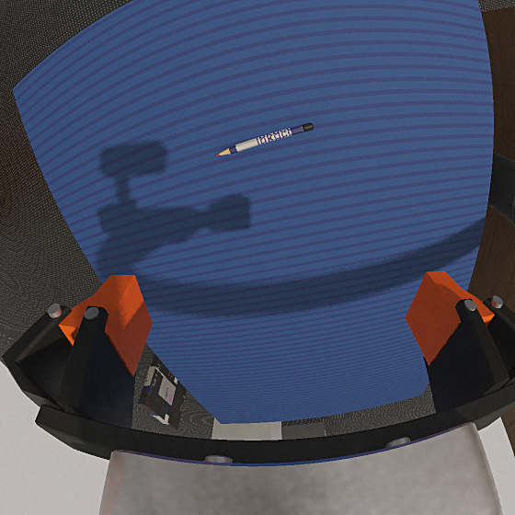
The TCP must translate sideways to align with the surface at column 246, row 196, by 2.1cm to the left.
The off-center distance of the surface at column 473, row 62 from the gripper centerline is 23.4cm to the right.
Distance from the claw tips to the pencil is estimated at 20.2cm.
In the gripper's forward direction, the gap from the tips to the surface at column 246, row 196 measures 20.9cm.
